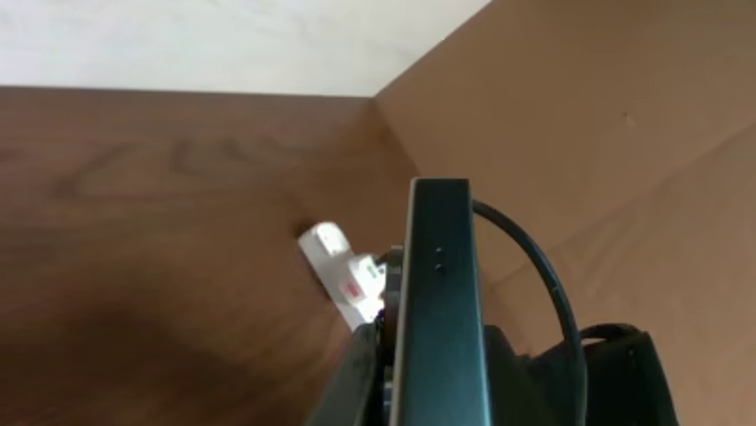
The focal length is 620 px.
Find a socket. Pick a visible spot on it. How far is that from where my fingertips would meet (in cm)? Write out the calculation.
Where the fingertips would meet: pixel (443, 359), depth ≈ 9.5 cm
Socket: pixel (340, 269), depth ≈ 71.3 cm
Forward = object depth - fingertip depth = 71.3 - 9.5 = 61.8 cm
Right of the fingertips ≈ -12.5 cm
Down from the fingertips ≈ 11.4 cm
Distance = √(forward² + right² + down²) = √(61.8² + (-12.5)² + 11.4²) = 64.1 cm
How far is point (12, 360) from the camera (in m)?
0.40
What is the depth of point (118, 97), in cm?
62.3
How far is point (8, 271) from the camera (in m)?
0.43
